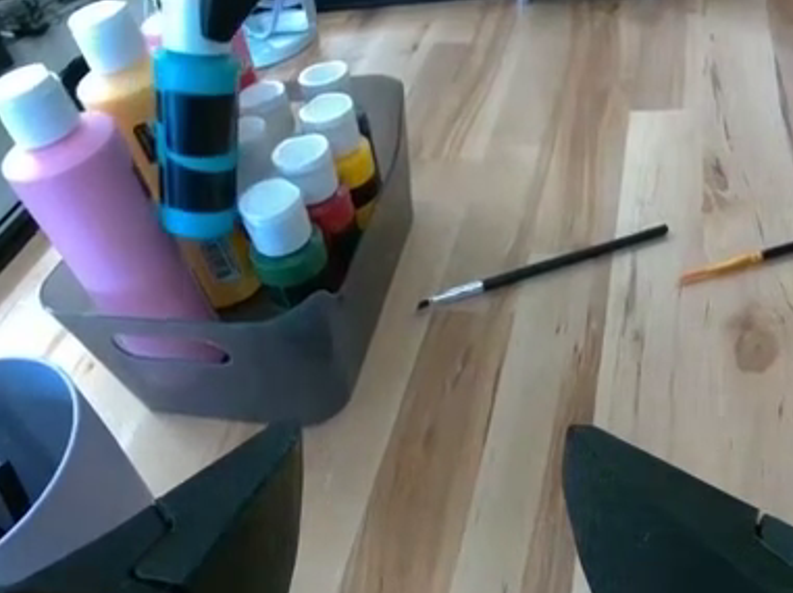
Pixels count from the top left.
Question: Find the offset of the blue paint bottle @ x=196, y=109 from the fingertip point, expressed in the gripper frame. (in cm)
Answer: 7.6cm to the left, 5.3cm up, 17.2cm forward.

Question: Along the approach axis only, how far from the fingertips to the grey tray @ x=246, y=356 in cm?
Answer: About 17.0cm.

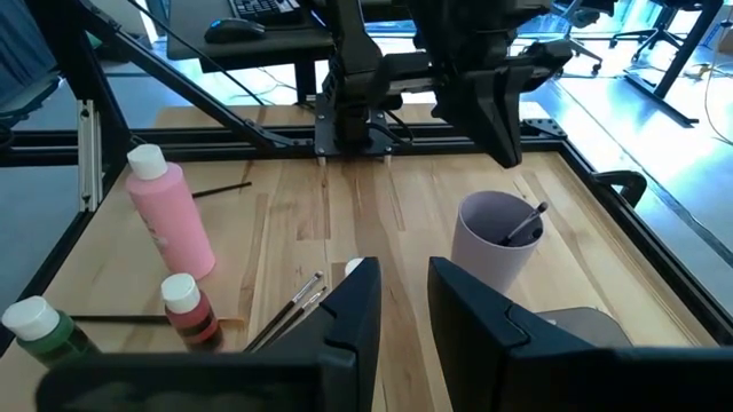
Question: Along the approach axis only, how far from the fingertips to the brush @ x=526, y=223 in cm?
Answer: About 21.8cm.

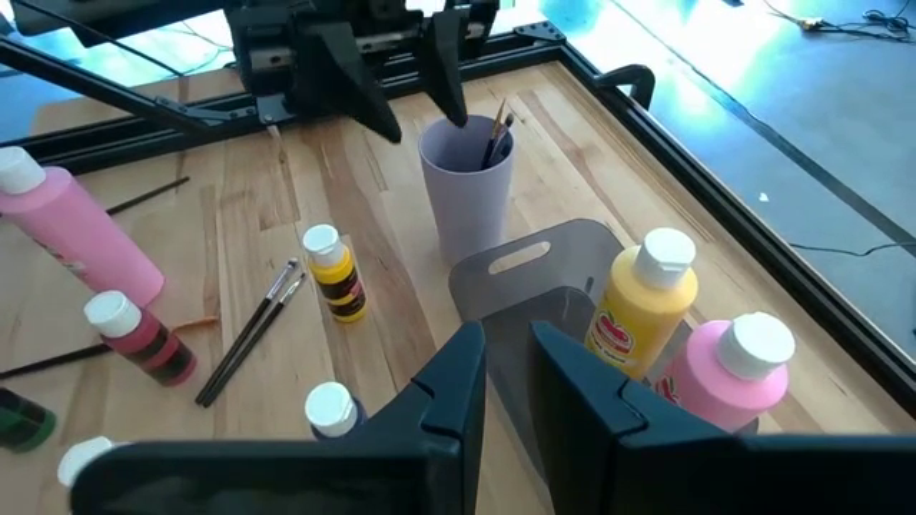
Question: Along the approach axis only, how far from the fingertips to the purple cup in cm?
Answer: About 24.5cm.

